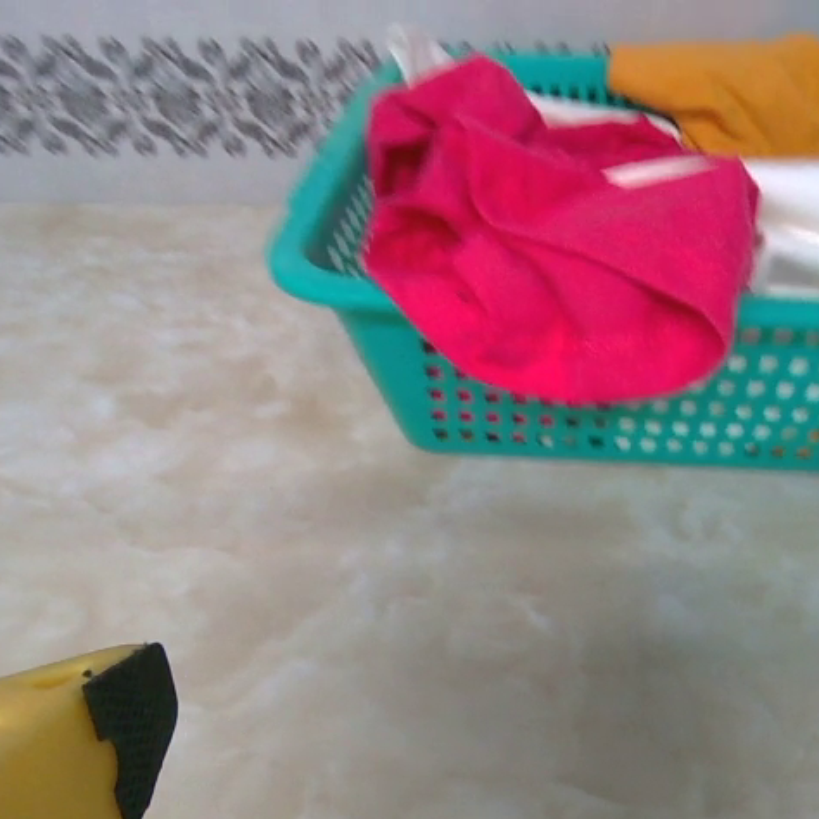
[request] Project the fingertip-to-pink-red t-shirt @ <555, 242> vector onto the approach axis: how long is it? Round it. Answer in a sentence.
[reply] The along-axis distance from the fingertips to the pink-red t-shirt @ <555, 242> works out to 0.12m.
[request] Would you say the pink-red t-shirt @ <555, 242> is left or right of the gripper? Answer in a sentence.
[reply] The lateral correction needed for the pink-red t-shirt @ <555, 242> is to the right.
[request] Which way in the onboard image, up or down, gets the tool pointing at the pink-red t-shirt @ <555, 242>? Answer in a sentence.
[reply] To aim directly at the pink-red t-shirt @ <555, 242>, the end effector must shift, in its own camera frame, up.
